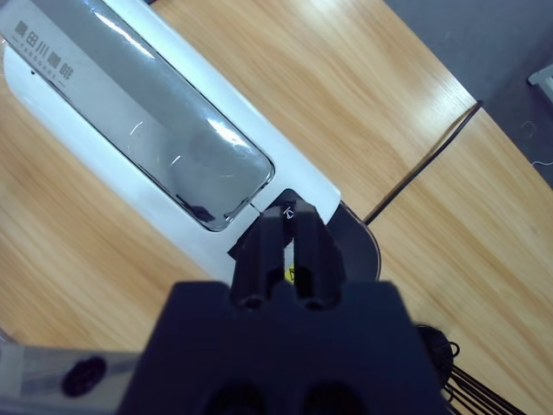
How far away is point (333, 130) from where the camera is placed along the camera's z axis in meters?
0.372

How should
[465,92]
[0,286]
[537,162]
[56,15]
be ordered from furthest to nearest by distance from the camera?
1. [537,162]
2. [465,92]
3. [0,286]
4. [56,15]

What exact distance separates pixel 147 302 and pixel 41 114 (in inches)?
10.23

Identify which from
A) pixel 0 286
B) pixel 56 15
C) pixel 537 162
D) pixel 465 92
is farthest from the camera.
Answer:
pixel 537 162

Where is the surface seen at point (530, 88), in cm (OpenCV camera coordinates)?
(129.4, -60.8, 126.8)

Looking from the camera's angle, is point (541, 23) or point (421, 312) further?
point (541, 23)

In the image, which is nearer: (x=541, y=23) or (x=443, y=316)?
(x=443, y=316)

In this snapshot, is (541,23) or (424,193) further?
(541,23)

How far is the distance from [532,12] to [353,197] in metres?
1.889

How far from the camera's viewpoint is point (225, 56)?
0.364 m

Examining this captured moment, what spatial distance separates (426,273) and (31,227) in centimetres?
53.6

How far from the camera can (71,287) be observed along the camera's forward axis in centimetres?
32.6

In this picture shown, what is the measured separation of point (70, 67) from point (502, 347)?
23.23 inches

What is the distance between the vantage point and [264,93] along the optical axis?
0.366 metres

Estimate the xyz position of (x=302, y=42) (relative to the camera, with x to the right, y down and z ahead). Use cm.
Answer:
(3.7, -23.3, 37.6)

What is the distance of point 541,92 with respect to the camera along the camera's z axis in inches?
50.12

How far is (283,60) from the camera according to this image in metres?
0.371

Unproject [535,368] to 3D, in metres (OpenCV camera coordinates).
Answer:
(0.421, 0.260, 0.378)

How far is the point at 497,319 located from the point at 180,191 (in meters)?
0.495

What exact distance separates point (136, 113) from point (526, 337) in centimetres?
58.7

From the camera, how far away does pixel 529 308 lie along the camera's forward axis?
382 millimetres

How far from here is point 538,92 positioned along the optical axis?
4.169 feet

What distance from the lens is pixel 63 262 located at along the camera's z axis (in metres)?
0.327
